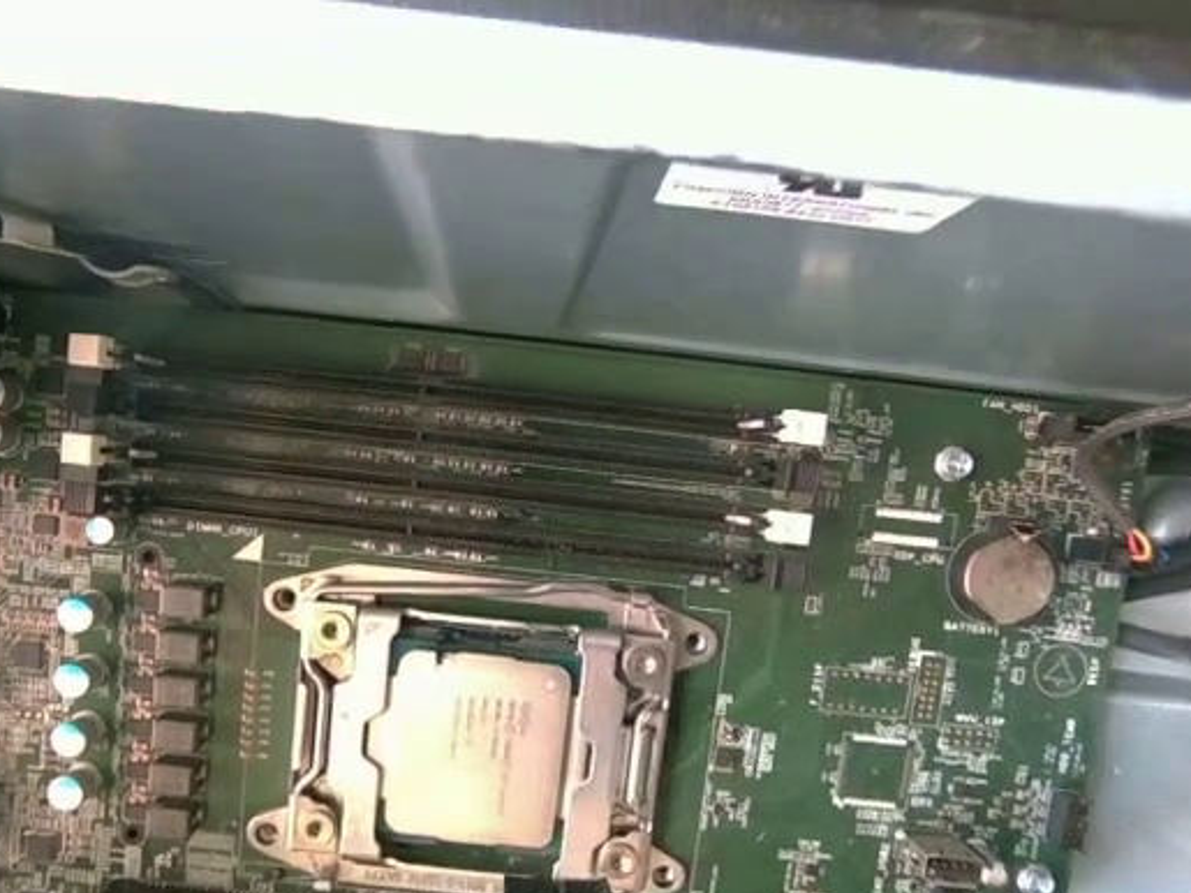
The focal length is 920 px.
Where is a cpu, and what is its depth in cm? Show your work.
Pixel: (463, 746)
Edge pixels: (366, 737), (563, 759)
Size in pixels = sqrt((563 - 366)**2 + (759 - 737)**2) = 198 px
True size ~ 4.5 cm
Distance = focal length * true size / size in pixels = 920 * 4.5 / 198 = 20.9 cm
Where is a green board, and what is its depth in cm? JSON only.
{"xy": [852, 790], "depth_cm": 21.7}
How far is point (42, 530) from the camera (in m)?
0.211
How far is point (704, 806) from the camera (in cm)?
21.8
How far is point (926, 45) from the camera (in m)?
0.056
